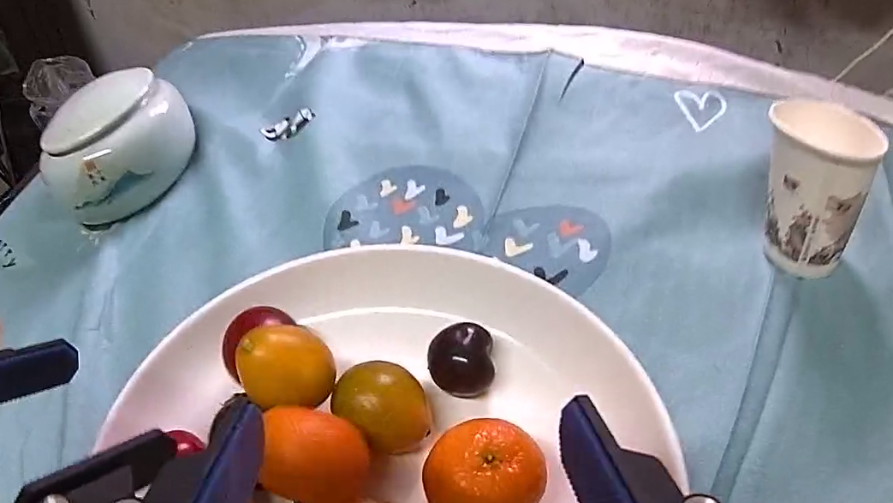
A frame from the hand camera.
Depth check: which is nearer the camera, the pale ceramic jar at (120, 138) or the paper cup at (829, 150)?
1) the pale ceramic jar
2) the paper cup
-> 2) the paper cup
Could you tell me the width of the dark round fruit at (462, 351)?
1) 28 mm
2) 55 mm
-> 1) 28 mm
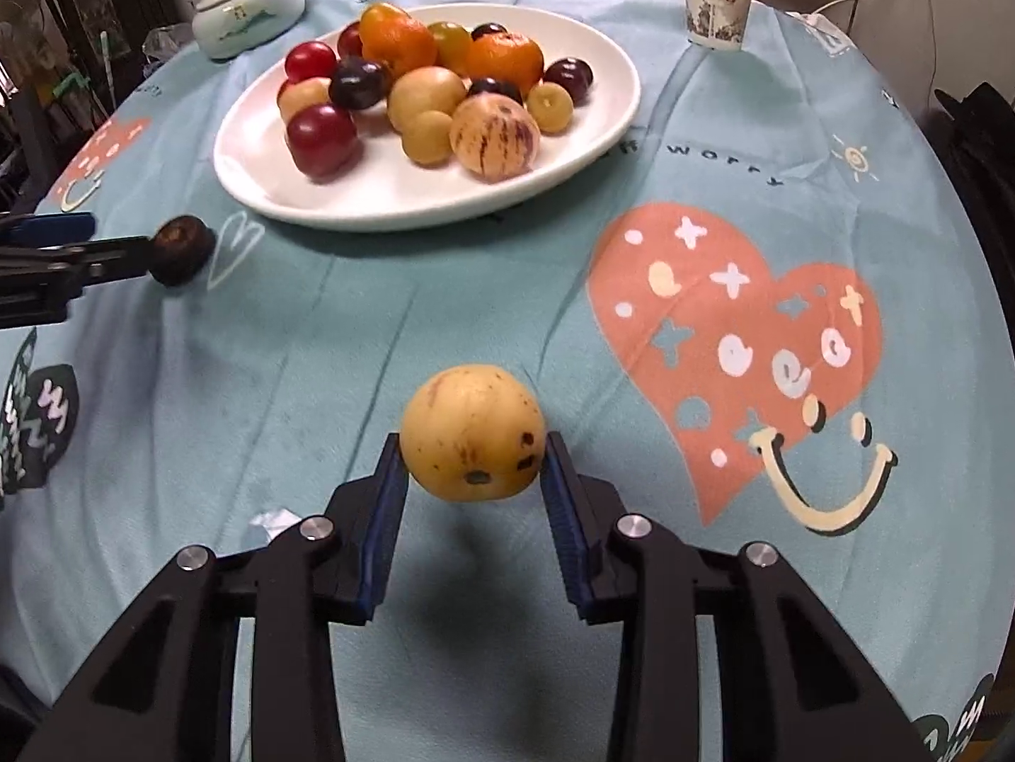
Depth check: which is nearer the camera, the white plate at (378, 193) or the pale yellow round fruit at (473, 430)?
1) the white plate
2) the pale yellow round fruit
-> 2) the pale yellow round fruit
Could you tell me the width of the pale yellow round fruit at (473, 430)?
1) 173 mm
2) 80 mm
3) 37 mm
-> 3) 37 mm
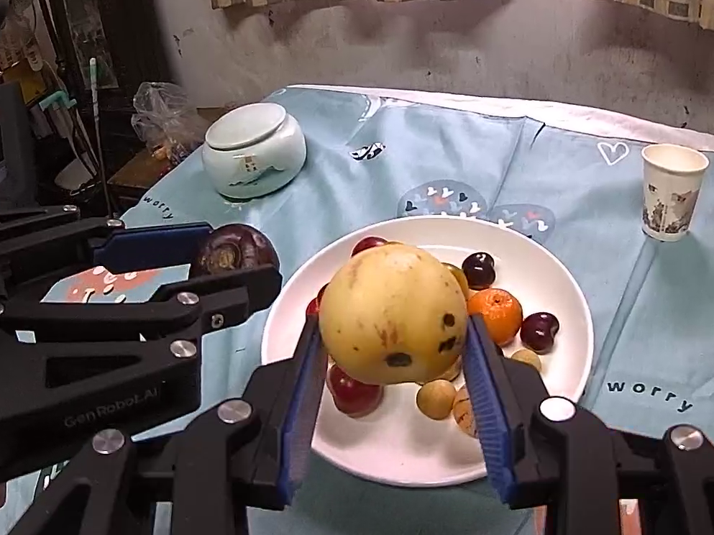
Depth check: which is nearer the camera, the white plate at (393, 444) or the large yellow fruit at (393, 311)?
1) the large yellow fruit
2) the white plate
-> 1) the large yellow fruit
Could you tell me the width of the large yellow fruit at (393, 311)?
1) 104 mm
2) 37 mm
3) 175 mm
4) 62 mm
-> 2) 37 mm
